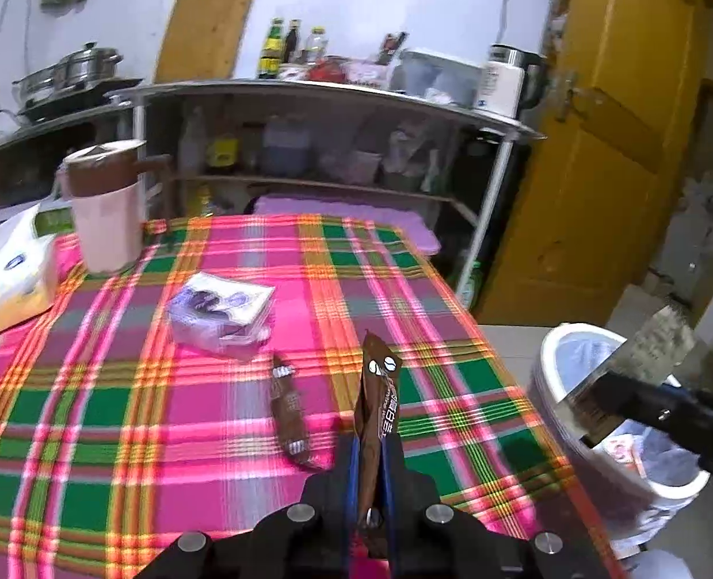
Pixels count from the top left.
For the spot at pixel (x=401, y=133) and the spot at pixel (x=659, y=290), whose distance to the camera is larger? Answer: the spot at pixel (x=659, y=290)
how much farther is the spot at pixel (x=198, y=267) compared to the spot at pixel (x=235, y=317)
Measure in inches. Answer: 4.7 in
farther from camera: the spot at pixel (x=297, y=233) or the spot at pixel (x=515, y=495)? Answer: the spot at pixel (x=297, y=233)
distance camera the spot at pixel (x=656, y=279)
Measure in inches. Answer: 87.8 in
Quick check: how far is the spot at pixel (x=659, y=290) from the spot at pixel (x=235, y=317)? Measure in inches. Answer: 132.9 in
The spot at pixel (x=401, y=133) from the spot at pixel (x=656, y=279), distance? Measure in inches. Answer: 106.2 in
